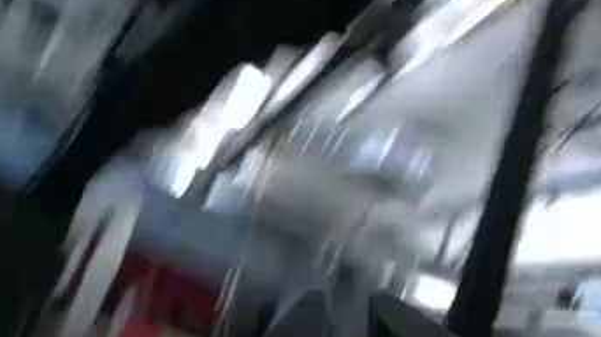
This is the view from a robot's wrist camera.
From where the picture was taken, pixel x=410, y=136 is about 138.1 inches away.
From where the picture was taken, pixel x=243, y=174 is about 166.3 inches away.
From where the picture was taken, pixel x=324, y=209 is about 168.3 inches away.
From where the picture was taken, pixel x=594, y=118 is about 110.1 inches away.
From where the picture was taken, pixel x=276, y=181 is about 167.1 inches away.
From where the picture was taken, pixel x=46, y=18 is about 169.5 inches away.
